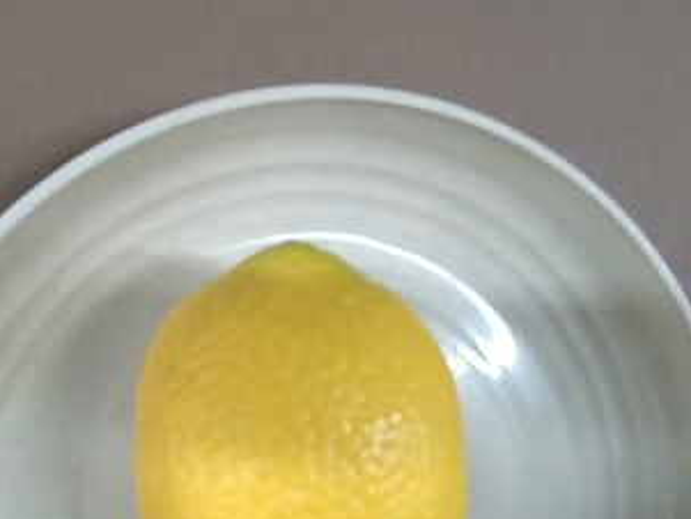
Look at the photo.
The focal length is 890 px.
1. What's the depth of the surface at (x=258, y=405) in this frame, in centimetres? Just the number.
14
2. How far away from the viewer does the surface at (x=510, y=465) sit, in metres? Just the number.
0.22
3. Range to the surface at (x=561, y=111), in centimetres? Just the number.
23
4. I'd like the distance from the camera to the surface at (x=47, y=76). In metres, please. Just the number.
0.19
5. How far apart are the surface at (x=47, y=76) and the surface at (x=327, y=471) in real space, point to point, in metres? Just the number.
0.11
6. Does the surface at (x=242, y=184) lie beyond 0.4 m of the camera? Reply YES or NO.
NO
